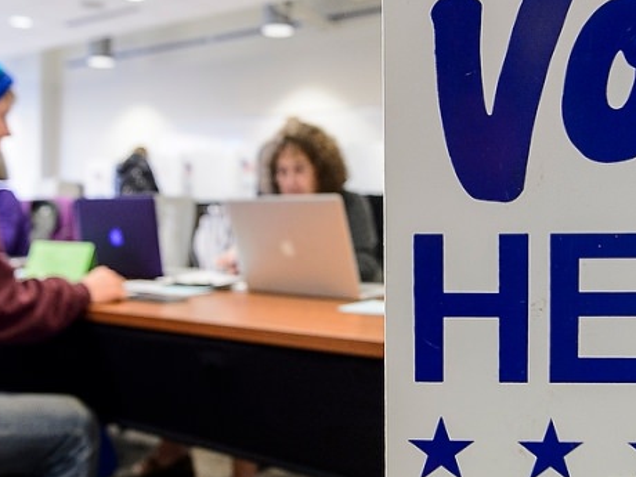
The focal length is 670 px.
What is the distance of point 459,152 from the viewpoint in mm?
517

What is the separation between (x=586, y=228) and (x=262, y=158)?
200 centimetres

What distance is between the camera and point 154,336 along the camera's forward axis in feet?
4.82

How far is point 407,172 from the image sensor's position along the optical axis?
52cm

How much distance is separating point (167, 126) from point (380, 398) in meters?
6.83

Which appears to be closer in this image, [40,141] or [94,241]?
[94,241]

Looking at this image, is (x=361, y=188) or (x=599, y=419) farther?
(x=361, y=188)

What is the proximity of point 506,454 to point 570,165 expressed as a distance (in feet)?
0.76

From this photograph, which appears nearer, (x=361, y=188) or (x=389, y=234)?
(x=389, y=234)

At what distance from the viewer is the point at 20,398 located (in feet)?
4.62

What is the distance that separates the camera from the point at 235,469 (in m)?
2.00

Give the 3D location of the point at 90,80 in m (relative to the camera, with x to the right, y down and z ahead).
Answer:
(-2.84, -1.97, 8.10)

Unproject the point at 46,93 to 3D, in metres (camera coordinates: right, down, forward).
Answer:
(-3.39, -1.82, 8.08)

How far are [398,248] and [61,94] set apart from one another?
8.72 metres

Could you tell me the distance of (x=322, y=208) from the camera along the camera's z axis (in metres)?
1.50

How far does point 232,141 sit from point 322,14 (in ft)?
5.59

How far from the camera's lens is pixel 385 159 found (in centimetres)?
52

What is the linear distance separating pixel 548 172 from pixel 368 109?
5.85 meters

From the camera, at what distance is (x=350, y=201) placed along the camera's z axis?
7.51 feet

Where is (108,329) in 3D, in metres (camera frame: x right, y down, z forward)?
(-0.49, 0.21, 1.54)

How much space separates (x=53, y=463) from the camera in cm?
141

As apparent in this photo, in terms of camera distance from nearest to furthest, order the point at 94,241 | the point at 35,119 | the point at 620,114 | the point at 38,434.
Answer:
the point at 620,114 → the point at 38,434 → the point at 94,241 → the point at 35,119

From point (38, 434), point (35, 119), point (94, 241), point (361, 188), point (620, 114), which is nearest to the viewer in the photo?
point (620, 114)
